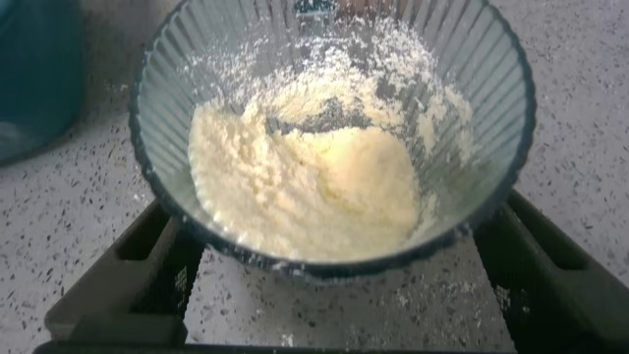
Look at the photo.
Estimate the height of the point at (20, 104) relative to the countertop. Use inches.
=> 1.7 in.
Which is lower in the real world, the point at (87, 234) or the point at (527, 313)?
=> The point at (87, 234).
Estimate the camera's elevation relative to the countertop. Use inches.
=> 6.3 in.
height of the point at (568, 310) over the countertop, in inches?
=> 3.4 in.
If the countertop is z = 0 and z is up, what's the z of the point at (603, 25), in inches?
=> 0.0 in.
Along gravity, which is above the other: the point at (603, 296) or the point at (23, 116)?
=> The point at (603, 296).
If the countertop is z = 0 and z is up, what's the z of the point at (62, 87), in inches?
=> 1.1 in.
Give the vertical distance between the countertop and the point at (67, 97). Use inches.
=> 0.9 in.
